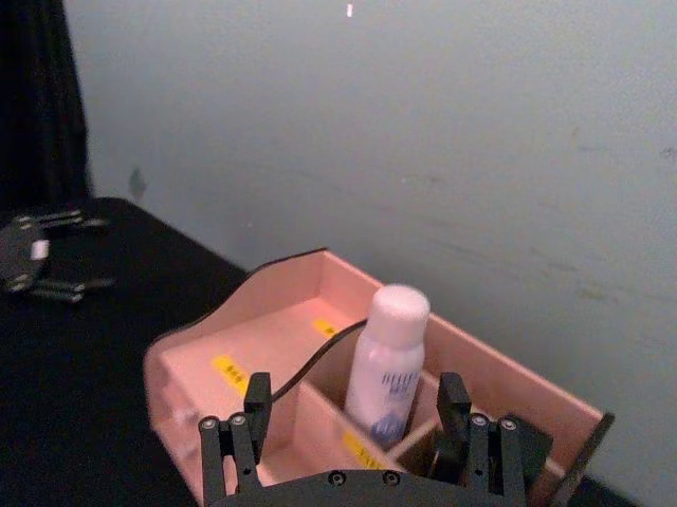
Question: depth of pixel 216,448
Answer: approximately 126 mm

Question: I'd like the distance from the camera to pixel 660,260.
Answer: approximately 303 mm

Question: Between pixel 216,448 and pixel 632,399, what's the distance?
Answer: approximately 361 mm

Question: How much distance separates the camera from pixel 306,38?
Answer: approximately 458 mm

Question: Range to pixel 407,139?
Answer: approximately 411 mm

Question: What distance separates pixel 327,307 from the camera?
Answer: approximately 429 mm

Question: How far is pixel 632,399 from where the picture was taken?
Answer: approximately 342 mm

